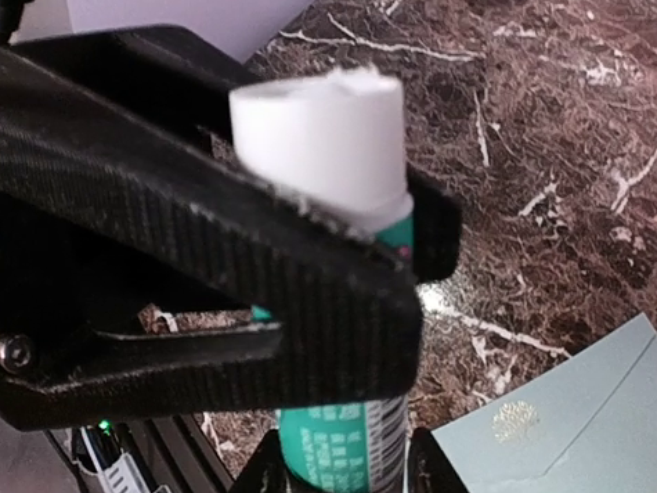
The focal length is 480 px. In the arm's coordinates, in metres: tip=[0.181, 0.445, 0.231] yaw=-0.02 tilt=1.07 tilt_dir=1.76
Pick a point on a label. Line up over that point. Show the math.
Label: at (345, 449)
Spot straight below the gripper: (346, 448)
Gap right in the picture: about 0.012 m
Gap up in the picture: about -0.003 m
Picture right, in the arm's axes = (cos(yaw), sin(yaw)) = (cos(-0.02), sin(-0.02)) = (1.000, -0.020)
Picture up, in the arm's axes = (-sin(yaw), cos(yaw)) = (0.020, 1.000)
Move = gap right * picture right + gap up * picture up = 0.012 * (1.000, -0.020) + (-0.003) * (0.020, 1.000) = (0.012, -0.003) m
Goal = tip + move = (0.181, 0.445) + (0.012, -0.003) = (0.193, 0.442) m
Length of the move = sqrt(0.012^2 + (-0.003)^2) = 0.012 m
Lined up before the move (within 0.02 m)? 0.012 < 0.02, so yes
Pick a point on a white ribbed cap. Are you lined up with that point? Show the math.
White ribbed cap: at (322, 137)
Spot straight below the gripper: (346, 448)
Gap right in the picture: about 0.022 m (measured in the arm's xy plane; from this camera angle, the point appears left of the landing spot)
Gap up in the picture: about 0.025 m
Picture right, in the arm's axes = (cos(yaw), sin(yaw)) = (cos(-0.02), sin(-0.02)) = (1.000, -0.020)
Picture up, in the arm's axes = (-sin(yaw), cos(yaw)) = (0.020, 1.000)
Move = gap right * picture right + gap up * picture up = 0.022 * (1.000, -0.020) + 0.025 * (0.020, 1.000) = (0.022, 0.025) m
Goal = tip + move = (0.181, 0.445) + (0.022, 0.025) = (0.203, 0.470) m
Length of the move = sqrt(0.022^2 + 0.025^2) = 0.033 m
Lined up (within 0.02 m)? 0.033 >= 0.02, so no
